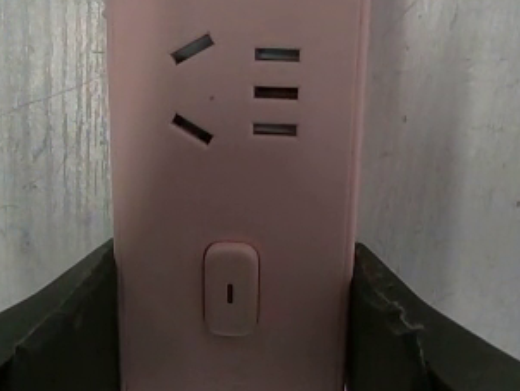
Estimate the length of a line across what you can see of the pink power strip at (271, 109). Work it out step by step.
Actual span ≈ 4.2 cm
Edges: (111, 109), (360, 109)
Span in the image = 360 - 111 = 249 px
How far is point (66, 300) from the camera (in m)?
0.105
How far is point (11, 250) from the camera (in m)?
0.155
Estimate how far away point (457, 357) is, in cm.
8.5
